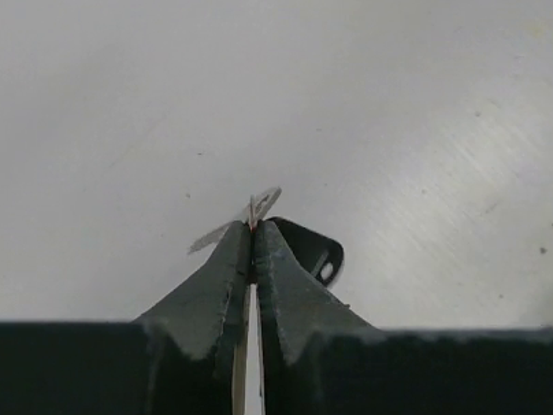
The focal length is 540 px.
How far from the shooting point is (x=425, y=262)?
32.0 cm

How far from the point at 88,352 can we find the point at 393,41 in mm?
322

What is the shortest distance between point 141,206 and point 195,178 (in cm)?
3.9

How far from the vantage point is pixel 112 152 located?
0.34 m

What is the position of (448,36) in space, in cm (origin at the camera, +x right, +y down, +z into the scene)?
(10.4, -10.4, 32.1)

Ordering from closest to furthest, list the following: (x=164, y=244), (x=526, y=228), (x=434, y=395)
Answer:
(x=434, y=395), (x=526, y=228), (x=164, y=244)

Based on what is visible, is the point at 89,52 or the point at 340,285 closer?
the point at 340,285

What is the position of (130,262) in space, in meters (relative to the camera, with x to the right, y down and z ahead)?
(-0.093, 0.034, 0.341)

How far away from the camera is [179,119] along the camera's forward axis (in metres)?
0.34

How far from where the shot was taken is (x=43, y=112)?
350mm

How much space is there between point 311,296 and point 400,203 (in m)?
0.24

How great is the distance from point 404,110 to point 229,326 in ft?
0.88

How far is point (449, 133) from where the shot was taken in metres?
0.32

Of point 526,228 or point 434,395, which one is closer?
point 434,395

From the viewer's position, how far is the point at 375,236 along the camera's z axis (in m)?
0.32

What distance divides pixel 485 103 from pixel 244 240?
0.24 meters

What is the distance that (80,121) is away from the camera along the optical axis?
34.7cm

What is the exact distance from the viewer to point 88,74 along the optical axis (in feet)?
1.14

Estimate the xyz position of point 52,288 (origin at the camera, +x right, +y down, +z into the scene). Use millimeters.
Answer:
(-145, 52, 346)

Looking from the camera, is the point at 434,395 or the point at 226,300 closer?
the point at 434,395

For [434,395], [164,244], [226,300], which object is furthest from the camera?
[164,244]

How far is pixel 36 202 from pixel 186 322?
307mm

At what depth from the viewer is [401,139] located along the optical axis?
1.059ft
